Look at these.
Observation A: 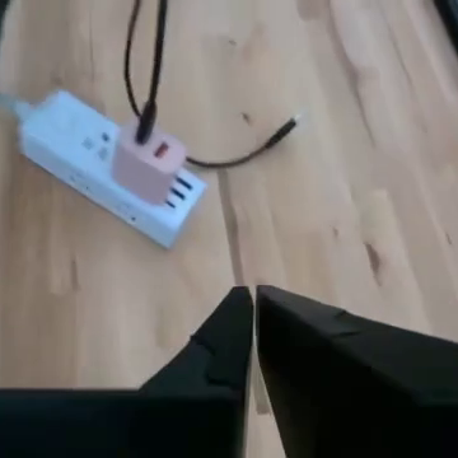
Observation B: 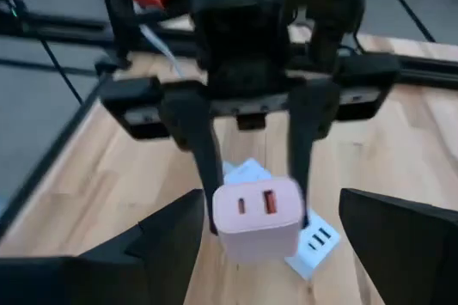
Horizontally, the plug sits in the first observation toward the left.
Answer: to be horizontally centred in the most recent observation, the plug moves left.
